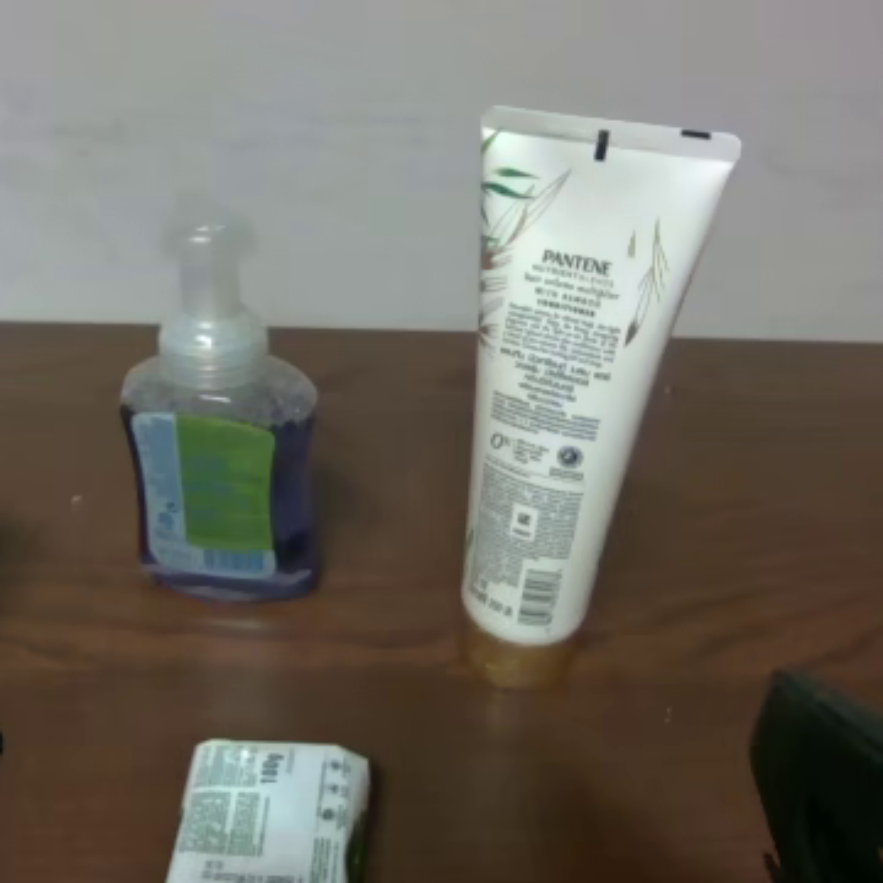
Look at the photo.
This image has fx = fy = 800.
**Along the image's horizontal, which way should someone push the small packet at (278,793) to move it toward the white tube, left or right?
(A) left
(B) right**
B

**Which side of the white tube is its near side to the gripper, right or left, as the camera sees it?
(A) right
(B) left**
B

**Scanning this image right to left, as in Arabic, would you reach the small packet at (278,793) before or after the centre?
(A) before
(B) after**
B

